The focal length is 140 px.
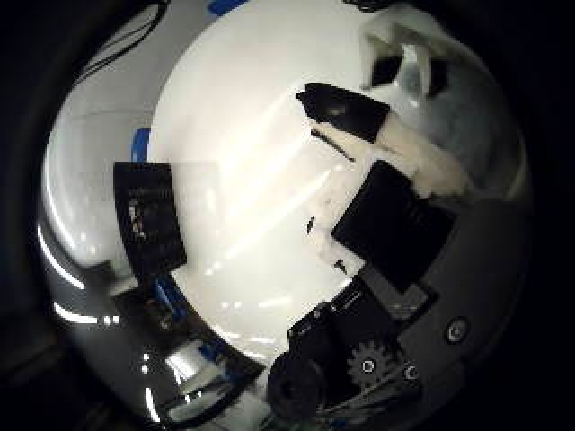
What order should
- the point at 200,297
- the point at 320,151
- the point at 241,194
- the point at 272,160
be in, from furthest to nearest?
the point at 200,297, the point at 241,194, the point at 272,160, the point at 320,151

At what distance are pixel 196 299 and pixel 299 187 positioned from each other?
1.479ft

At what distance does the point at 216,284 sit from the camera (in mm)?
206

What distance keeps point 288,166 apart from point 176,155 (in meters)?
0.261

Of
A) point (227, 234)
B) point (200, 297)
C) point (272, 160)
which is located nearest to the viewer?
point (272, 160)

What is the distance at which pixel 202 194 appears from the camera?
0.172 metres

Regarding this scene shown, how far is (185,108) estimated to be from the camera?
180 mm

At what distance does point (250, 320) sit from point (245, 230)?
16.0 cm

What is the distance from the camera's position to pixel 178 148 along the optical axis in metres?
0.205

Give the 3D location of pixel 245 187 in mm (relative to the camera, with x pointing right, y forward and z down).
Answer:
(-39, 126, -24)

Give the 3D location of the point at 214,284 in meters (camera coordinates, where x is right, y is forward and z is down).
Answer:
(-0.128, 0.210, 0.132)

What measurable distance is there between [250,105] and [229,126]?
0.115ft

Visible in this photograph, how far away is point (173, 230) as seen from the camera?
0.785 feet

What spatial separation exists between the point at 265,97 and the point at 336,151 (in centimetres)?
8.4

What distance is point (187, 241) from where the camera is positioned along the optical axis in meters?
0.238

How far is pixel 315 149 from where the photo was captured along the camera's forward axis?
0.087 m

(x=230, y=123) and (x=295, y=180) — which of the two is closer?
(x=295, y=180)

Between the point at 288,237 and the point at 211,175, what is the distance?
0.125m

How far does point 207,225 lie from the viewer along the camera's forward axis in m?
0.178

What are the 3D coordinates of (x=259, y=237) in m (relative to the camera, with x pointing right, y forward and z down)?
(-0.025, 0.128, 0.025)

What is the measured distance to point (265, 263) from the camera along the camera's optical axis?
130 mm

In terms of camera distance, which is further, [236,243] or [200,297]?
[200,297]
